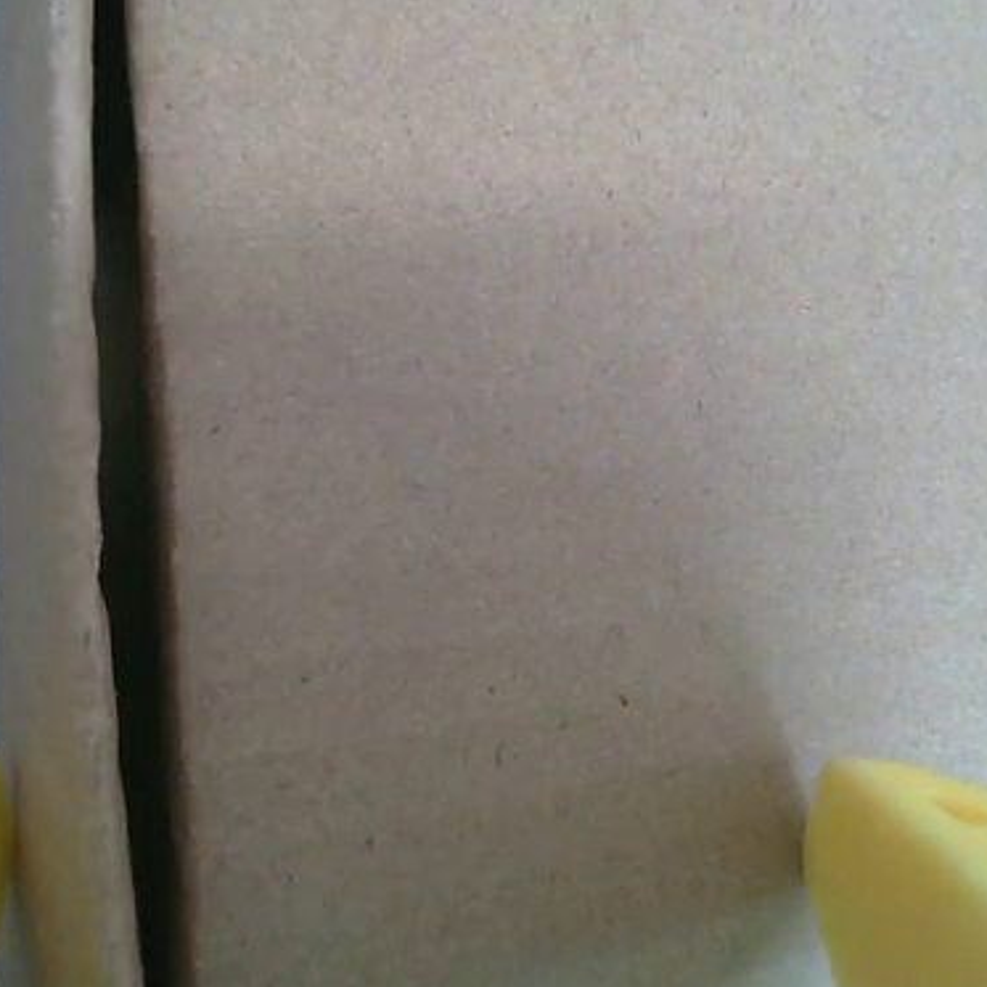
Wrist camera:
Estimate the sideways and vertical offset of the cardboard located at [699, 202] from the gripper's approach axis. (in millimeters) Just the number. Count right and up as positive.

[+28, +47]

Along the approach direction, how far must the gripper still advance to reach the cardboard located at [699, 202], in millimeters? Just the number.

33

